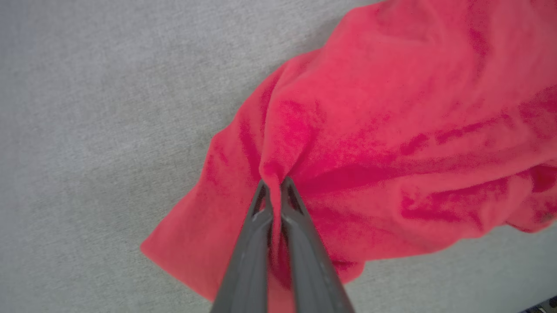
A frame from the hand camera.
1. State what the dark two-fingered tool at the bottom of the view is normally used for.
It is normally used for grasping and holding objects.
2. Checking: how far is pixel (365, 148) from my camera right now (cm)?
13.7 cm
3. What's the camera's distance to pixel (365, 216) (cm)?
13.3 cm
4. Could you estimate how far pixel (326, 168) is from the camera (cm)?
13.6 cm
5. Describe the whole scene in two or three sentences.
A crumpled, soft-looking piece of pinkish-red fabric lies across a plain grey surface. Two dark gripper fingers reach in from the bottom of the view, with a fold of the fabric between their tips. A small dark area is visible at the bottom right corner.
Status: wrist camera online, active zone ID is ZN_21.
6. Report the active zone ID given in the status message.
The active zone ID is ZN_21.
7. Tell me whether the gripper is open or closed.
The gripper is nearly closed, with its fingertips pinching a fold of material.
